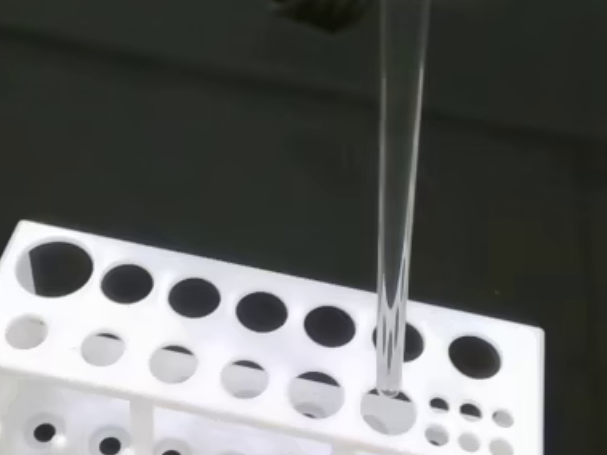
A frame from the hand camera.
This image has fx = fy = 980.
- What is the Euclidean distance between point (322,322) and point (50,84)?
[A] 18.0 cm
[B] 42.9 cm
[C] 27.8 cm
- C
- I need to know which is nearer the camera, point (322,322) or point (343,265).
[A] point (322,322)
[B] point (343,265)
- A
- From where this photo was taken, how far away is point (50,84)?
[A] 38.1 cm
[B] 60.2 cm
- B
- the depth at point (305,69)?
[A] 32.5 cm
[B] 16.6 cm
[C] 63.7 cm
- C
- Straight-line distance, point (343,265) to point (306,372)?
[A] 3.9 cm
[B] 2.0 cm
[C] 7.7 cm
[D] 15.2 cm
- D
